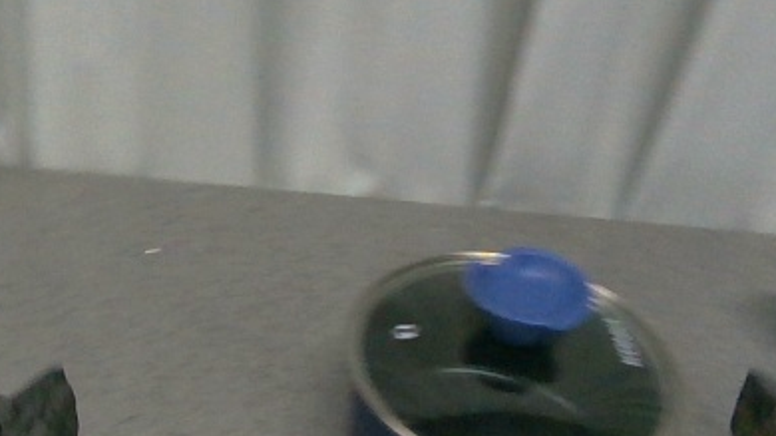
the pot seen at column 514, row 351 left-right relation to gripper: Right
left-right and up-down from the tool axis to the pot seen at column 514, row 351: Right by 0.093 m / down by 0.194 m
